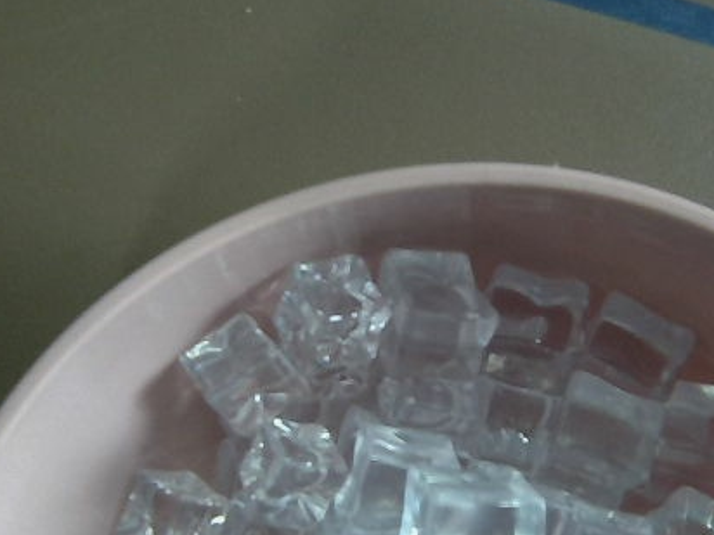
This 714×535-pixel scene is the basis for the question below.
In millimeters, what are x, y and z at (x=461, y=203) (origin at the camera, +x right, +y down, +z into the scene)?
(19, -12, 146)

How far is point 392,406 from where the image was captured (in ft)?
0.595

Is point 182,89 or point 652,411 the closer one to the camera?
point 652,411

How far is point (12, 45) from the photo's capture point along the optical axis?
9.36 inches

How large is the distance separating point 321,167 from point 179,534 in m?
0.106

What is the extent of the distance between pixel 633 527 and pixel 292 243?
0.334 feet

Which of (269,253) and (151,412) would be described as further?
(151,412)

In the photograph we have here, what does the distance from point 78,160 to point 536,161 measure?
0.130 m

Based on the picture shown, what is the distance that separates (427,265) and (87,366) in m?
0.073

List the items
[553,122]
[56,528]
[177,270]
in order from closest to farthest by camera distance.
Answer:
[177,270], [56,528], [553,122]

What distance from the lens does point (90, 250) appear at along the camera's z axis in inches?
9.36

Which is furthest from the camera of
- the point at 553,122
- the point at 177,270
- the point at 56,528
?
the point at 553,122

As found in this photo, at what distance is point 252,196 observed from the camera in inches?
9.24

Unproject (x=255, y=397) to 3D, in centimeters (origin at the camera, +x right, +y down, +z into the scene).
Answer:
(-2.3, 2.9, 18.3)

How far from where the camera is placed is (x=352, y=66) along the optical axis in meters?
0.232

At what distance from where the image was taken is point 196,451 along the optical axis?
0.193 m

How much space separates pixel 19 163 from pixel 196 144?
50mm

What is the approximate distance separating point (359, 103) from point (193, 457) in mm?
108

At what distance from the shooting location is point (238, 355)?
0.181 metres

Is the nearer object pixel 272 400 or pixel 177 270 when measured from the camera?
pixel 177 270

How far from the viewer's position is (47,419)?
0.149m

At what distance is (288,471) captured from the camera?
0.605 feet

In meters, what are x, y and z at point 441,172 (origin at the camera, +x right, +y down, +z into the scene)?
(0.014, -0.016, 0.134)
